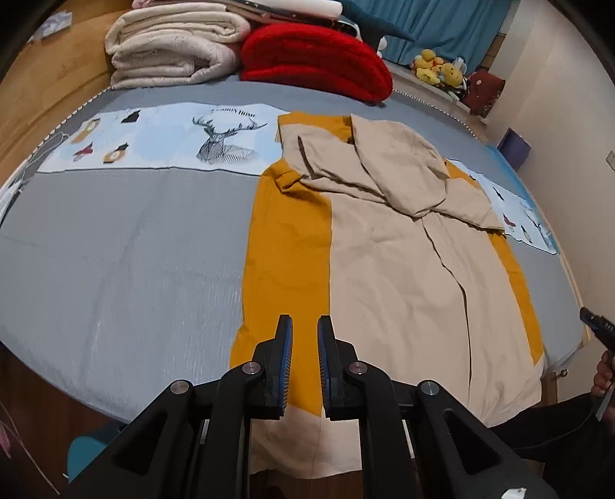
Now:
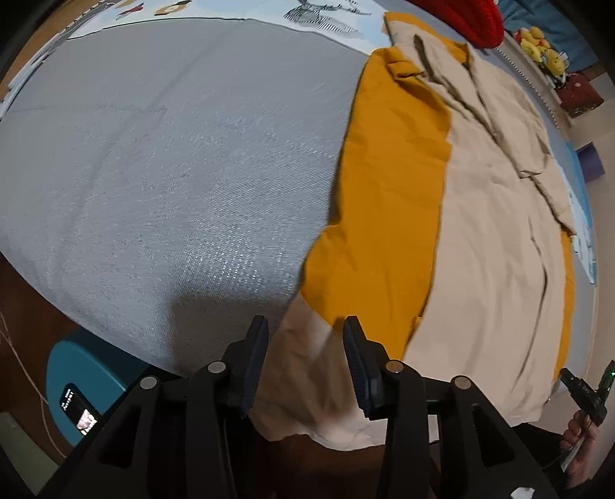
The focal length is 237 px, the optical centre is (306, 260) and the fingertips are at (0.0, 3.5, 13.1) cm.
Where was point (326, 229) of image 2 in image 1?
[239, 328]
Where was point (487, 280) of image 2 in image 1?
[384, 324]
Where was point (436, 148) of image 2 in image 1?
[318, 241]
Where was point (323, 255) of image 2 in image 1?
[239, 345]
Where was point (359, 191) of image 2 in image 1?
[255, 299]
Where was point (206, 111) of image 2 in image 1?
[157, 262]
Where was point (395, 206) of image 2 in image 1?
[286, 300]
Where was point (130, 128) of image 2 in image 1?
[111, 277]
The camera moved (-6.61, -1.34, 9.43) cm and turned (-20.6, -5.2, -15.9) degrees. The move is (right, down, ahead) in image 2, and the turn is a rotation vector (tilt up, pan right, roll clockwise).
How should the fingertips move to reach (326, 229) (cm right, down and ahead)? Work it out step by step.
In image 1: (239, 328)
Lens distortion: too large to triangulate
Depth ≈ 15.6 cm
Right of the camera = (x - centre x) × depth / focal length = (326 - 306) × 15.6 / 237 = 1.3 cm
Down from the camera = (y - centre y) × depth / focal length = (229 - 260) × 15.6 / 237 = -2.0 cm
From the fingertips = (right, down, depth) - fingertips = (1.3, -2.0, 15.6) - (0.0, 3.5, 13.1) = (1.3, -5.5, 2.5) cm
Would the fingertips close on that exact spot? no
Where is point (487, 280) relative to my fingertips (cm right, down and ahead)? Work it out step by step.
In image 1: (384, 324)
Lens distortion: too large to triangulate
Depth ≈ 18.1 cm
Right of the camera ≈ 17.5 cm
Down from the camera ≈ 2.0 cm
From the fingertips = (right, down, depth) - fingertips = (17.5, 2.0, 18.1) - (0.0, 3.5, 13.1) = (17.5, -1.5, 5.0) cm
Would the fingertips close on that exact spot? no
